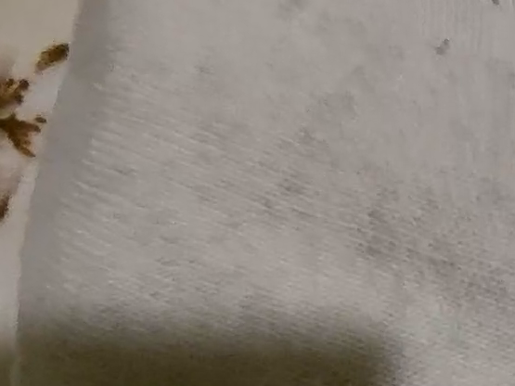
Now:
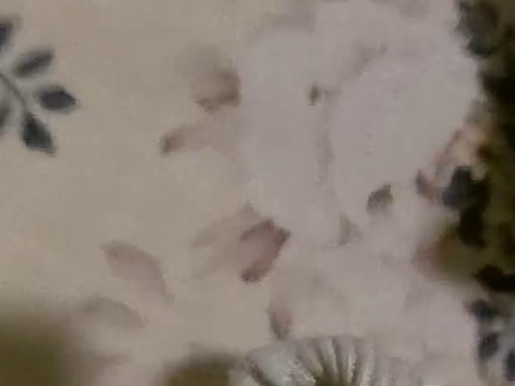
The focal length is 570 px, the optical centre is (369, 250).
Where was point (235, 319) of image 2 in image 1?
out of view
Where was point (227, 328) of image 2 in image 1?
out of view
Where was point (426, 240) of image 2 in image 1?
out of view
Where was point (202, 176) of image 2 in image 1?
out of view
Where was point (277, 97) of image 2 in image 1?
out of view
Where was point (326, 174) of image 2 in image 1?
out of view
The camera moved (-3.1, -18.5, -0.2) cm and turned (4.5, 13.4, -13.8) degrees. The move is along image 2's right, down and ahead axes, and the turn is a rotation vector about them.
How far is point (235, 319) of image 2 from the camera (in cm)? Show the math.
Match in image 1: out of view, so can't triangulate
Estimated depth ≈ 17.8 cm
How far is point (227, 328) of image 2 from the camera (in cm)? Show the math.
Match in image 1: out of view, so can't triangulate
Estimated depth ≈ 17.6 cm
